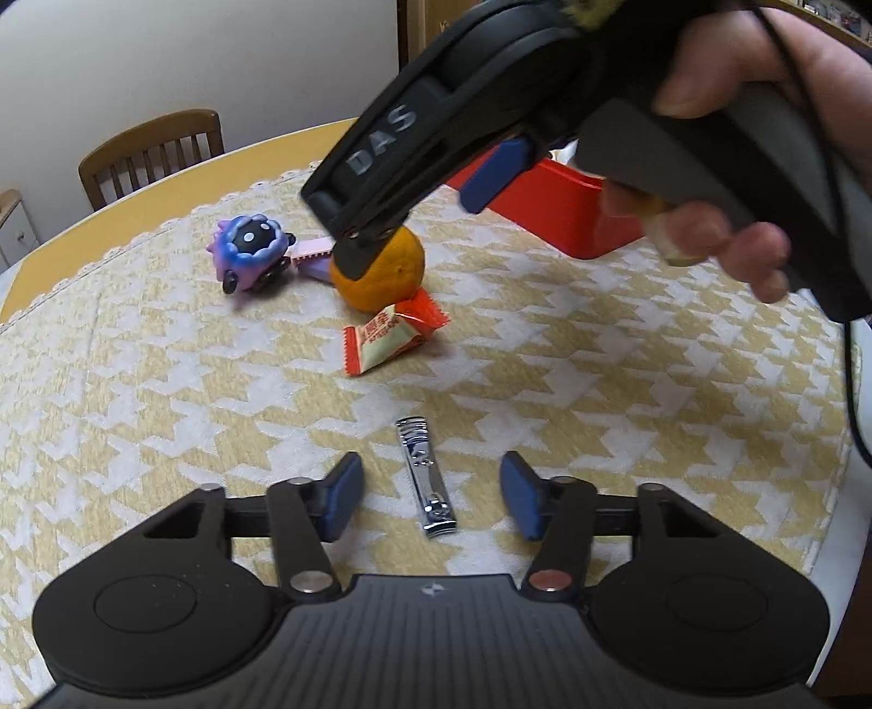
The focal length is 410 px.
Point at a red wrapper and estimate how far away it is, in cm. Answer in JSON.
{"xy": [407, 323], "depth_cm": 19.6}
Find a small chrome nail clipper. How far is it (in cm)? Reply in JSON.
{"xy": [434, 505], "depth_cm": 14.9}
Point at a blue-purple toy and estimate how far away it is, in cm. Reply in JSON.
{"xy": [249, 247], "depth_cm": 22.0}
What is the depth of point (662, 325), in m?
0.226
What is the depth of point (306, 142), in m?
0.462
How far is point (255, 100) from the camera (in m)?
0.931
